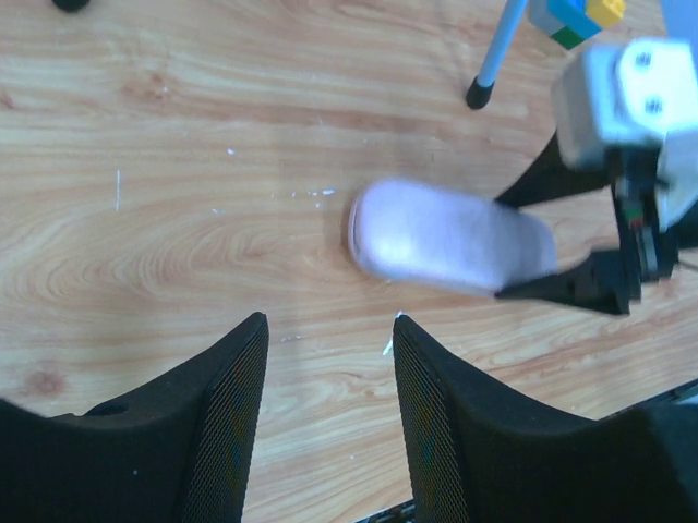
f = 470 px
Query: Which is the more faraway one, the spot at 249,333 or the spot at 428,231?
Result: The spot at 428,231
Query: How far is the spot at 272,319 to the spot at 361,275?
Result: Around 0.073 m
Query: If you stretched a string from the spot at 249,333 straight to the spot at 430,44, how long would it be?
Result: Around 0.359 m
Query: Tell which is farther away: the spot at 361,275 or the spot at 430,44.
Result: The spot at 430,44
